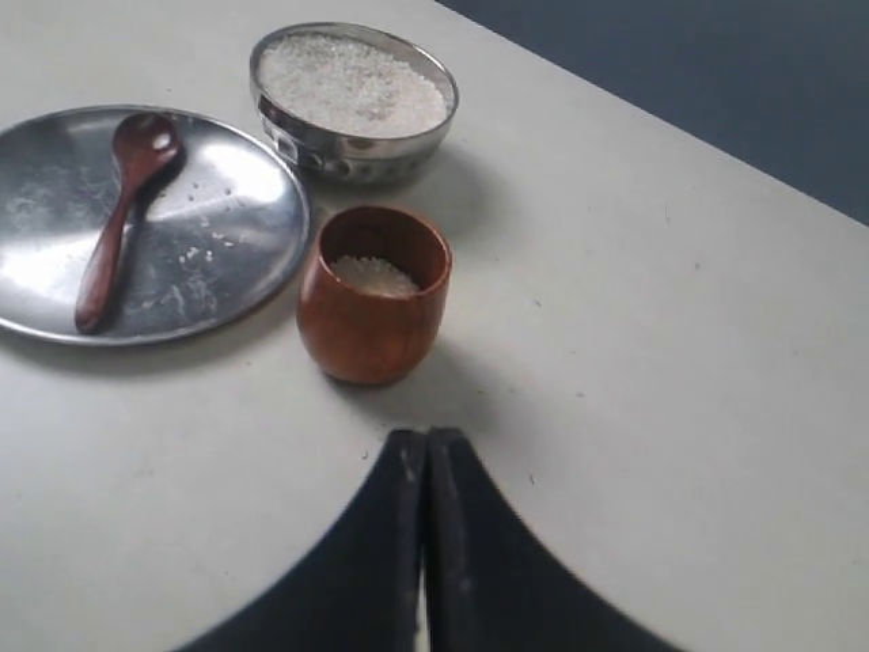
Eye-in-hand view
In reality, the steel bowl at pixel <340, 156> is 130 mm wide.
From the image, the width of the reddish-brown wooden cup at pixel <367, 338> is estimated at 70 mm.
